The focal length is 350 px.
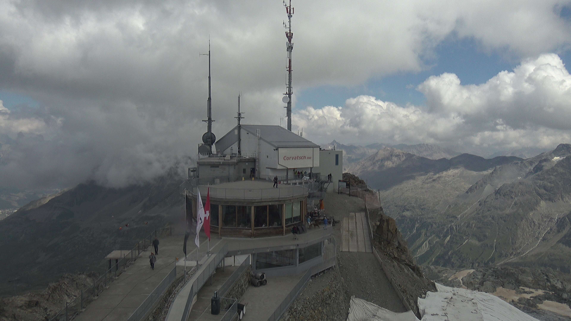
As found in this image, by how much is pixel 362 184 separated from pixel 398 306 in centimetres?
3220

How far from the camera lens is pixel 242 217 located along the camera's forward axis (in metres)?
29.7

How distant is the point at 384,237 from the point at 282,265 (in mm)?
19678

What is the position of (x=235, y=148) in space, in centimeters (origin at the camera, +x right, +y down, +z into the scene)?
(-732, -168, 5022)

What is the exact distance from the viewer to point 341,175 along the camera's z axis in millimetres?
58000

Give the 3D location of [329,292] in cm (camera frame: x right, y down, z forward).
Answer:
(359, 1077, 2808)

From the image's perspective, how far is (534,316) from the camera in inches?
2594

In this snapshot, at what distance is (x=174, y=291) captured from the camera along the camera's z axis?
20531 mm

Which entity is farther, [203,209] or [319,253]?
[319,253]

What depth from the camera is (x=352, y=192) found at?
177 feet

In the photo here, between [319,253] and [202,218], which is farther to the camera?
[319,253]

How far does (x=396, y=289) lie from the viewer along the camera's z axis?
34.5 meters

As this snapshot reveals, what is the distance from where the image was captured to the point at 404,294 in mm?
35375

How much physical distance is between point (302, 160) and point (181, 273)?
2677cm

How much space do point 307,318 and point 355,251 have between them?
1408 cm

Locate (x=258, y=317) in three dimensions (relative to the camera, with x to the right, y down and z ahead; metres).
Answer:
(-1.67, 9.68, 21.30)

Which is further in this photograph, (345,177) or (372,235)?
(345,177)

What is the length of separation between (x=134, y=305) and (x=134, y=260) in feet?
24.3

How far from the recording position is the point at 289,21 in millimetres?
64188

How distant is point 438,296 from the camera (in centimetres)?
3978

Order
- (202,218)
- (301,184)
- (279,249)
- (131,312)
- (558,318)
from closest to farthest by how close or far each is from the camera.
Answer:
(131,312) → (202,218) → (279,249) → (301,184) → (558,318)

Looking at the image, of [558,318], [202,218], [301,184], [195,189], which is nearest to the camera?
[202,218]

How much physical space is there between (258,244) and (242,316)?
287 inches
